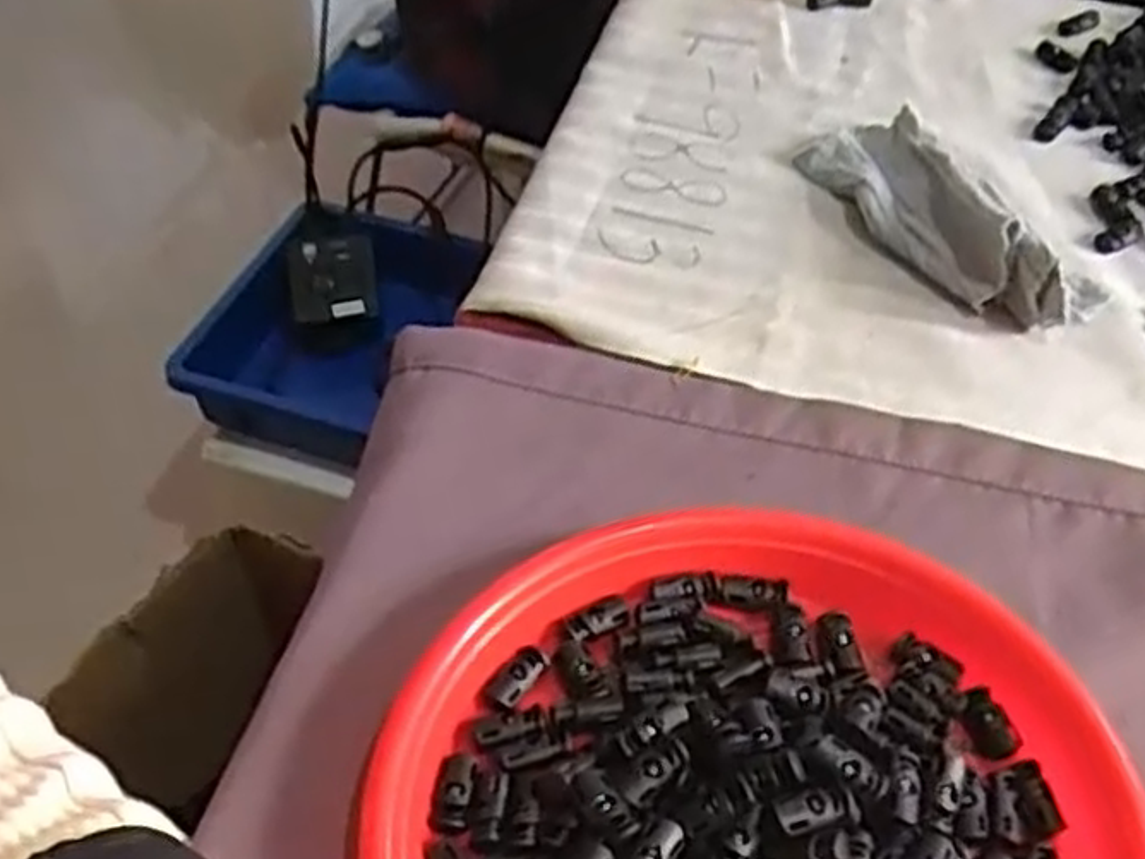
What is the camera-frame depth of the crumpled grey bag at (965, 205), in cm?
59.4
